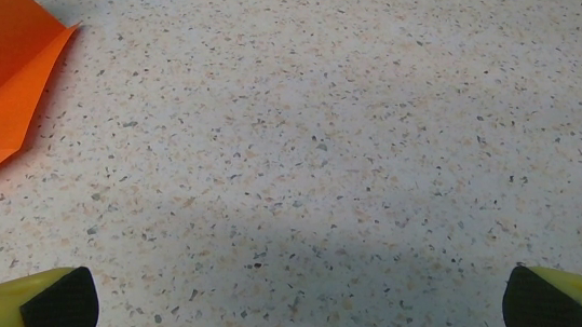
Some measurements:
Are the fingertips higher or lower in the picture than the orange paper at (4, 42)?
Lower

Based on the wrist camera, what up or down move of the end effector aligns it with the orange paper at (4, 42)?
14 millimetres up

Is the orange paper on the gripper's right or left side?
Left

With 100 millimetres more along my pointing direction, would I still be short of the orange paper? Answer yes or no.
Yes

